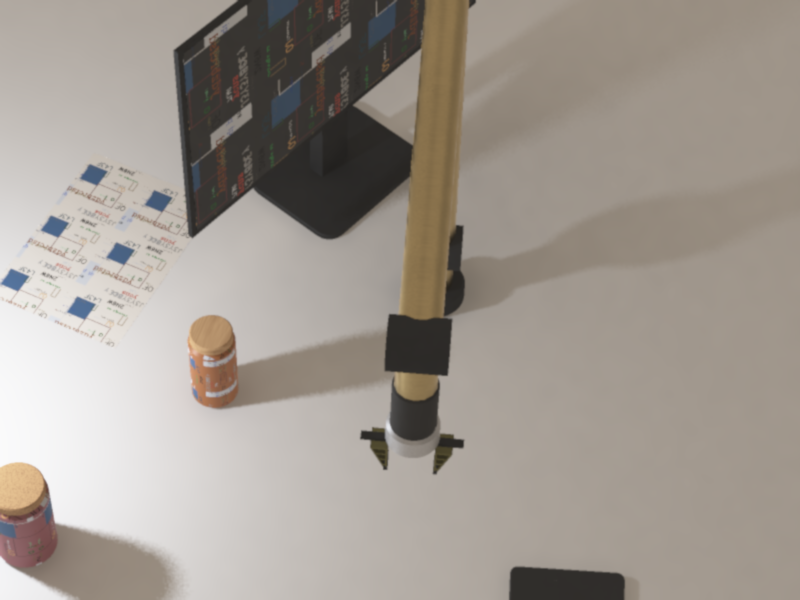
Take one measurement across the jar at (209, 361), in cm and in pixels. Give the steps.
Actual size ≈ 6.3 cm
Edges: (189, 363), (236, 359)
Size in the image = sqrt((236 - 189)^2 + (363 - 359)^2) = 47 px
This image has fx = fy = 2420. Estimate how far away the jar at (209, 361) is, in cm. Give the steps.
Depth = focal length * actual size / size in the image = 2420 * 6.3 / 47 = 324.4 cm
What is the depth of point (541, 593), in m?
3.16
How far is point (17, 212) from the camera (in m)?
3.54
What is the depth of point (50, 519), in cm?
313.5
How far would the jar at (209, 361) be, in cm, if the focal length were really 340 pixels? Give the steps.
Depth = focal length * actual size / size in the image = 340 * 6.3 / 47 = 45.6 cm
